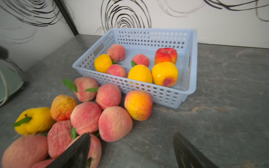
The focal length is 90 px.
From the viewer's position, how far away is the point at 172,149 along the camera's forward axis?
19.5cm

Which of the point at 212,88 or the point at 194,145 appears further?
the point at 212,88

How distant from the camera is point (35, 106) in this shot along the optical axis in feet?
1.087

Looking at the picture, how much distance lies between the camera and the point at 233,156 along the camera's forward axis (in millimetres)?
175

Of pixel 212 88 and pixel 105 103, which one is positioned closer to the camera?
pixel 105 103

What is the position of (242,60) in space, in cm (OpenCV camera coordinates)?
(35.9, -6.9, 30.4)

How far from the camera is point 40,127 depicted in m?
0.233

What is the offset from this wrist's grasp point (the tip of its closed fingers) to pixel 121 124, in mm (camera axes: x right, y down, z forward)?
(-20, 25, 92)

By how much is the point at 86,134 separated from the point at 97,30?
2.302 ft

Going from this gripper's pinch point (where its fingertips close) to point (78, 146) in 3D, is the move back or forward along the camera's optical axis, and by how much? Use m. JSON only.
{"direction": "back", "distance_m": 0.022}

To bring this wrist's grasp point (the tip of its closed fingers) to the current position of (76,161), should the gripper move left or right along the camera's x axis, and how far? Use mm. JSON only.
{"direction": "left", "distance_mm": 44}

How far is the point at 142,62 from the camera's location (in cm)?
30.0

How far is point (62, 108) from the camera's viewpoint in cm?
24.0

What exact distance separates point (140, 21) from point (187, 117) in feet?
1.530

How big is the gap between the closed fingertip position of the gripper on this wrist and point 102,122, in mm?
111

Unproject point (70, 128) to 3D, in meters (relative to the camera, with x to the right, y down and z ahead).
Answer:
(-0.144, 0.098, 0.221)

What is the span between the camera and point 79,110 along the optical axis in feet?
0.679

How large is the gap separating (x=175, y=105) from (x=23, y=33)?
0.804 meters

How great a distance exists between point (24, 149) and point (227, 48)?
0.637 metres

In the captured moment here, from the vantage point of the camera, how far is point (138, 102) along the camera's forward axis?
0.202 metres

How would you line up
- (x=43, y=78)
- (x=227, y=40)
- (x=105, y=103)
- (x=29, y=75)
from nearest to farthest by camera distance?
(x=105, y=103) → (x=227, y=40) → (x=43, y=78) → (x=29, y=75)

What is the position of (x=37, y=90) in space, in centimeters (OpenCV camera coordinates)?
(-38.5, 2.7, 38.3)

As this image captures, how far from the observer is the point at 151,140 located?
0.212 m

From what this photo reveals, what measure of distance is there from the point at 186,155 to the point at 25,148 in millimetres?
283

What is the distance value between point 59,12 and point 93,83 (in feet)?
2.199

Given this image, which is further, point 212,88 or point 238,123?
point 212,88

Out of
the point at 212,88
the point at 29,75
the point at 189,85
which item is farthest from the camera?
the point at 29,75
